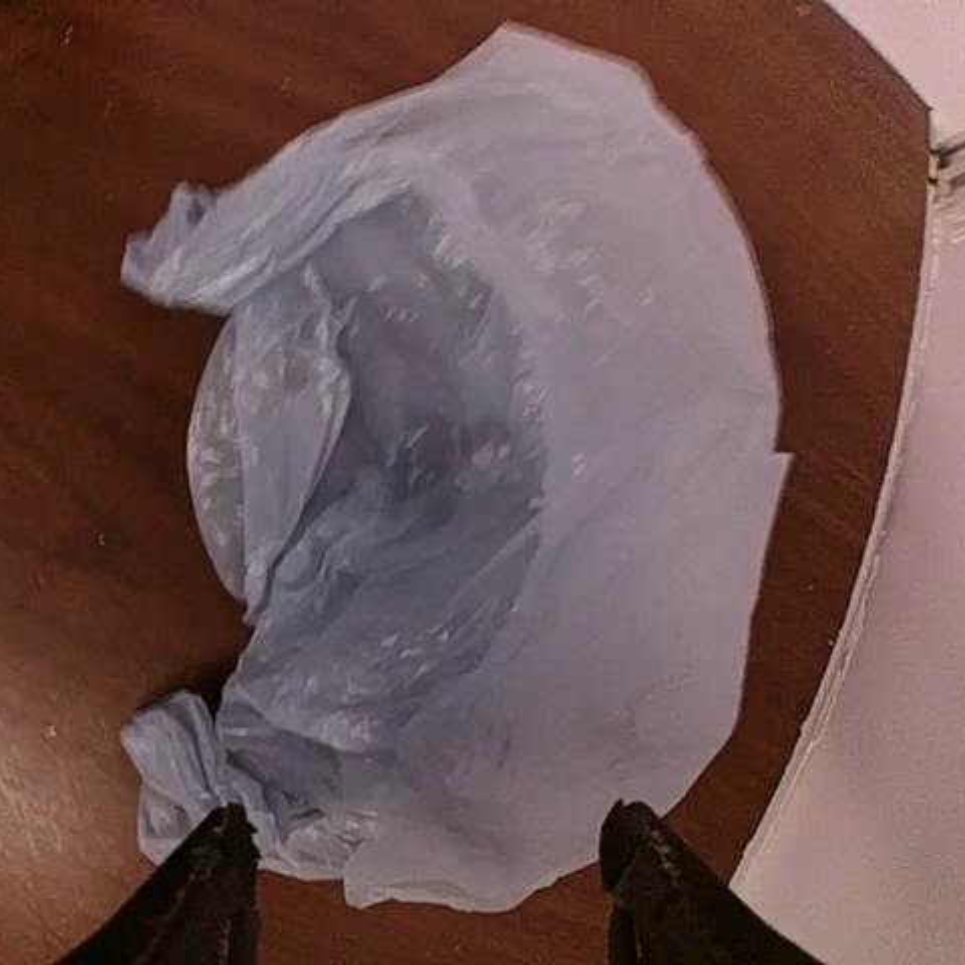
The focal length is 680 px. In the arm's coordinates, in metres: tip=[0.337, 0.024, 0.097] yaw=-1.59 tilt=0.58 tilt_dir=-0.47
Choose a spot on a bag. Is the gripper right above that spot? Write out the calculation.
Bag: at (487, 473)
Spot straight below the gripper: (373, 762)
Error right in the picture ≈ 0.023 m
Error up in the picture ≈ 0.059 m
Picture right, in the arm's axes = (cos(yaw), sin(yaw)) = (cos(-1.59), sin(-1.59)) = (-0.019, -1.000)
Picture up, in the arm's axes = (-sin(yaw), cos(yaw)) = (1.000, -0.019)
Move = error right × picture right + error up × picture up = 0.023 × (-0.019, -1.000) + 0.059 × (1.000, -0.019) = (0.059, -0.024) m
Target = tip + move = (0.337, 0.024) + (0.059, -0.024) = (0.396, 0.000) m
Length of the move = √(0.059² + (-0.024)²) = 0.064 m
Lined up (within 0.02 m)? 0.064 ≥ 0.02, so no
